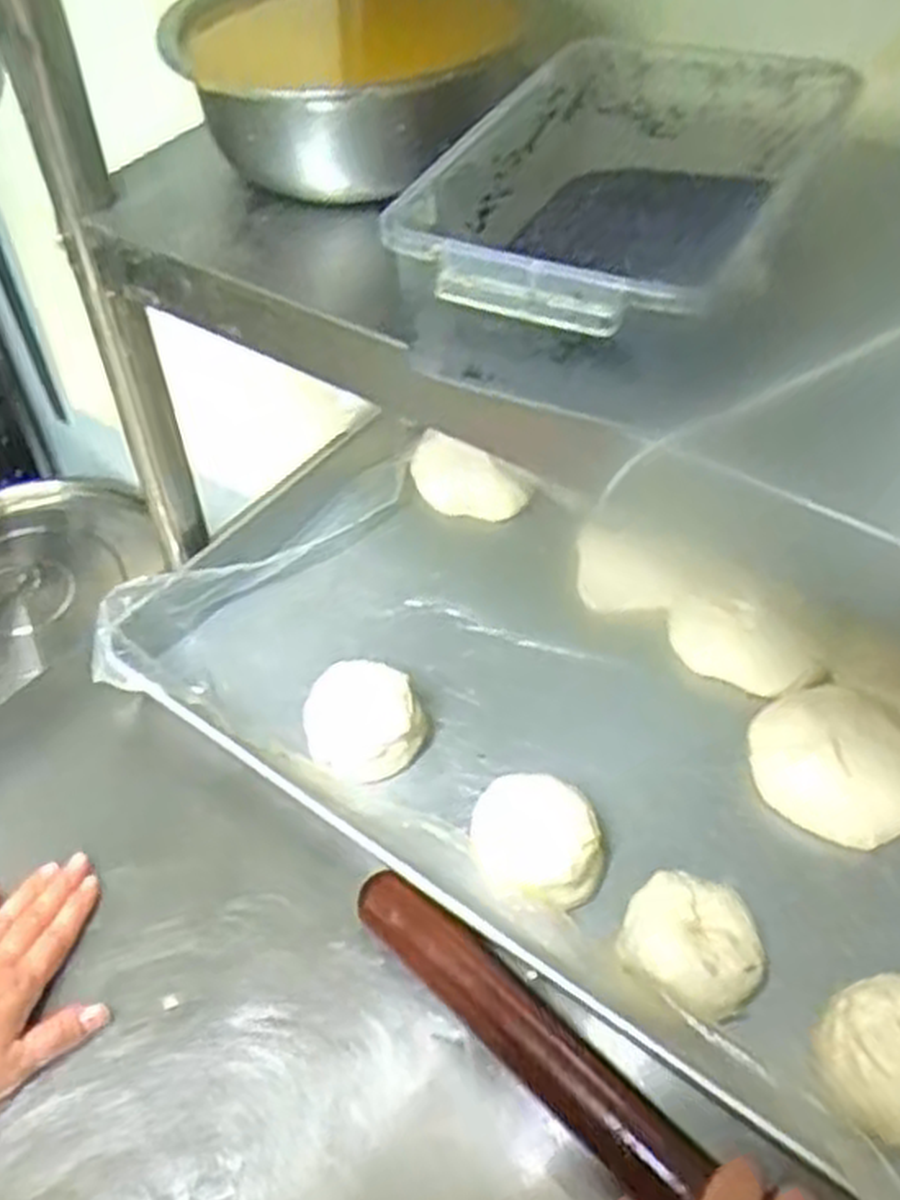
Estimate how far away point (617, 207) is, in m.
0.405
